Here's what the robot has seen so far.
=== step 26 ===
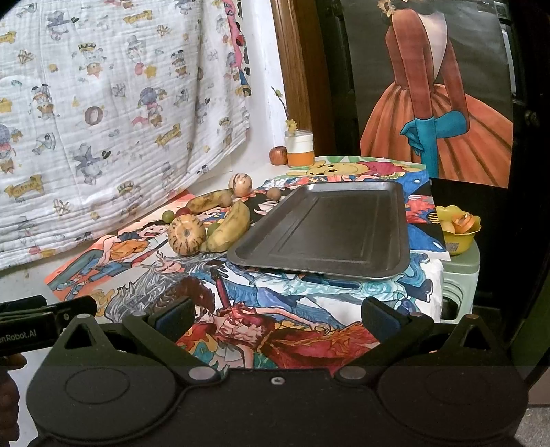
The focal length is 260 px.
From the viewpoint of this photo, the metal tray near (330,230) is 13.6 inches away.
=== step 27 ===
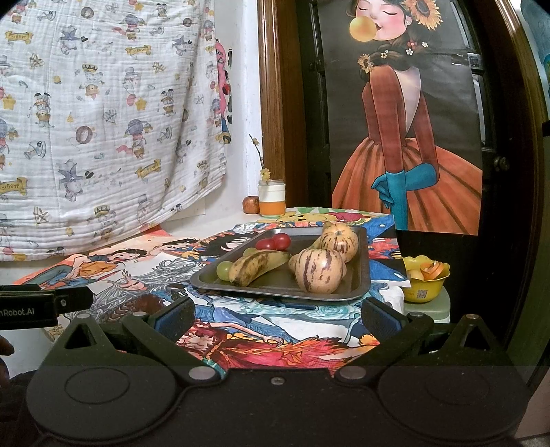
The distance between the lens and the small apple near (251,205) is 32.1 inches.
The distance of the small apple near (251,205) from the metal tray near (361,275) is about 23.3 inches.
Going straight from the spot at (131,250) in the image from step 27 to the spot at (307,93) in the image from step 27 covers 34.7 inches.
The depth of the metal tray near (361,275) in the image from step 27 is 10.6 inches.
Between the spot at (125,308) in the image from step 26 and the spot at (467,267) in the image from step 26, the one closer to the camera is the spot at (125,308) in the image from step 26.
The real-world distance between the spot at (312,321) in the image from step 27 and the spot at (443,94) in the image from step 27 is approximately 37.5 inches.
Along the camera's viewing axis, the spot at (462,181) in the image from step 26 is 29.0 inches out.
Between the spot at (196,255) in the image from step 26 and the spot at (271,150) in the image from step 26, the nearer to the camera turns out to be the spot at (196,255) in the image from step 26.
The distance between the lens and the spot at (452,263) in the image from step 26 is 25.0 inches.
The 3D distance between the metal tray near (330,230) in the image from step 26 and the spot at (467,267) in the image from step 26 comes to 22.5 inches.
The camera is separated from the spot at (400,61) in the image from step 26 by 26.0 inches.
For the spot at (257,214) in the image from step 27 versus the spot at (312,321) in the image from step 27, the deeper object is the spot at (257,214) in the image from step 27.
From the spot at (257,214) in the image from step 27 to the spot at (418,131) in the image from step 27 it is 25.9 inches.
